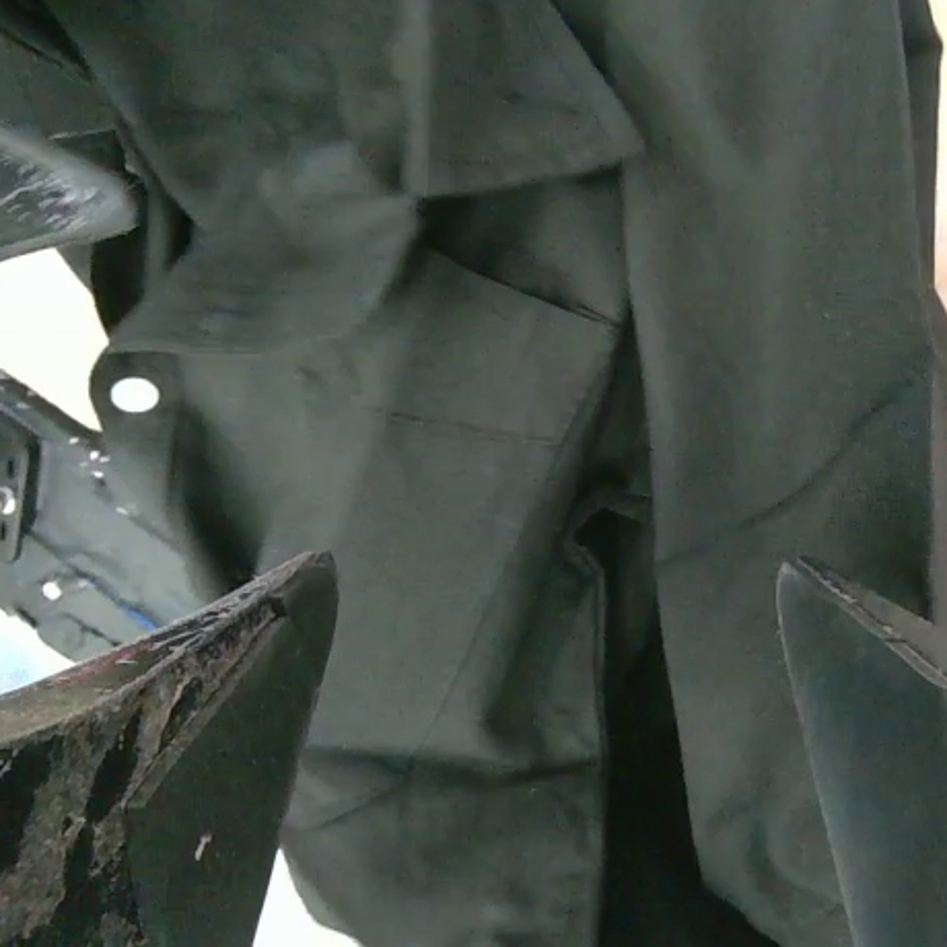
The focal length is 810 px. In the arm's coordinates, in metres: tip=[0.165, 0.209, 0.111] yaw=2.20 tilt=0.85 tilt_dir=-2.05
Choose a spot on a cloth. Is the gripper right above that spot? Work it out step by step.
Cloth: pixel (519, 297)
Spot straight below the gripper: (649, 523)
Gap right in the image ~ -0.027 m
Gap up in the image ~ 0.052 m
Image right, in the arm's axes = (cos(yaw), sin(yaw)) = (cos(2.20), sin(2.20)) = (-0.589, 0.808)
Image up, in the arm's axes = (-sin(yaw), cos(yaw)) = (-0.808, -0.589)
Move = gap right * image right + gap up * image up = -0.027 * (-0.589, 0.808) + 0.052 * (-0.808, -0.589) = (-0.026, -0.052) m
Target = tip + move = (0.165, 0.209) + (-0.026, -0.052) = (0.139, 0.157) m
Length of the move = sqrt((-0.026)**2 + (-0.052)**2) = 0.058 m
Lined up (within 0.02 m)? 0.058 >= 0.02, so no
